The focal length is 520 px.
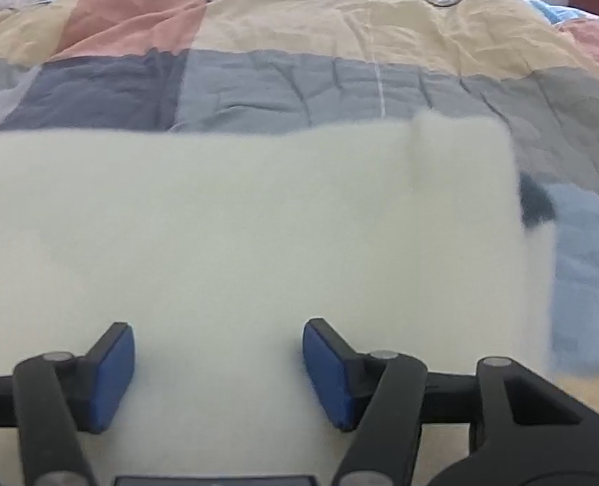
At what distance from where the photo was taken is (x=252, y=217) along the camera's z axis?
20.1cm

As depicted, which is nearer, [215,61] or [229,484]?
[229,484]

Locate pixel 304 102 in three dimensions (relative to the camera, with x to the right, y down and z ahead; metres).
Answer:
(0.006, -0.119, 0.429)

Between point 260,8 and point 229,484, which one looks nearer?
point 229,484

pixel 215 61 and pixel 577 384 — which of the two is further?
pixel 215 61

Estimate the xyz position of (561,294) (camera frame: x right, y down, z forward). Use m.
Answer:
(0.145, 0.029, 0.257)

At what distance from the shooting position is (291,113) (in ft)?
1.37

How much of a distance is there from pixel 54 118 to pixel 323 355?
0.41 meters

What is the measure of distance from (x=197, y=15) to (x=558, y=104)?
407 mm

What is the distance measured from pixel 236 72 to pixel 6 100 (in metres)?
0.24

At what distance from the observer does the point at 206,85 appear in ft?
1.51

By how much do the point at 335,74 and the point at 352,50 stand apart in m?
0.06

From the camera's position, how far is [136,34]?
52.9 cm

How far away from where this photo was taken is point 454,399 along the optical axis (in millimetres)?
93

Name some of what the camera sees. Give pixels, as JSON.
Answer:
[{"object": "cream fleece garment", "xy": [166, 228]}]

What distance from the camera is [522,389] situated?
86mm

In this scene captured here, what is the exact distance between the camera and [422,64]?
47.0 centimetres

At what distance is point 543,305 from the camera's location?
8.56 inches
